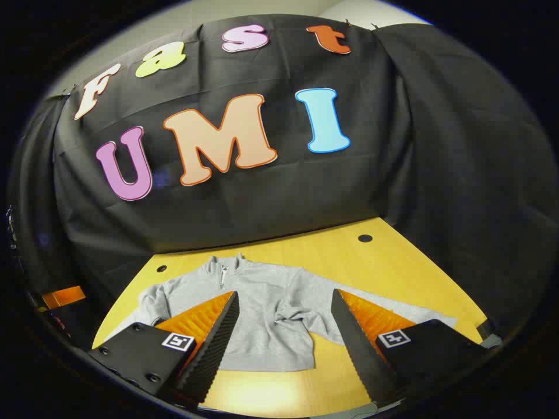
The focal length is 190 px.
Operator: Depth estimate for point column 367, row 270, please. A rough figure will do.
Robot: 19 inches.
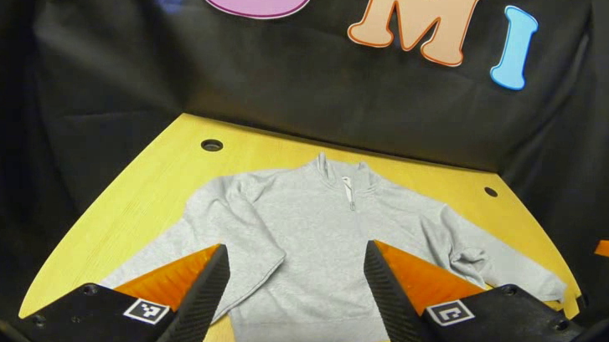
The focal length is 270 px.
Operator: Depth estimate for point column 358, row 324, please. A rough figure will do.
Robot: 12 inches.
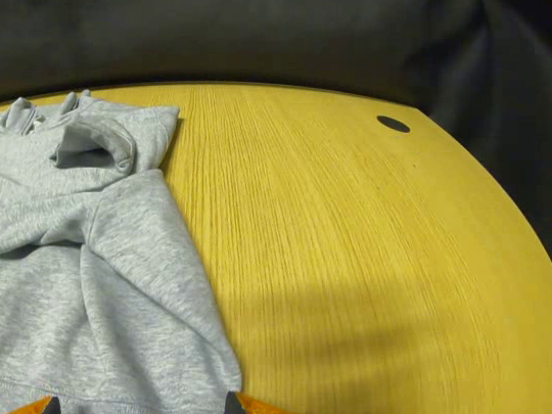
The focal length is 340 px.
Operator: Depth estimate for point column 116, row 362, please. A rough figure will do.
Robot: 5 inches.
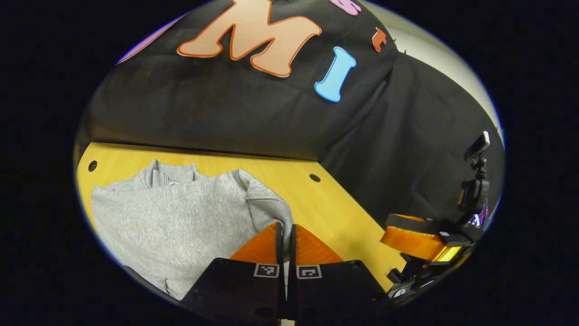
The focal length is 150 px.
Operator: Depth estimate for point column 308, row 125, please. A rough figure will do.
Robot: 19 inches.
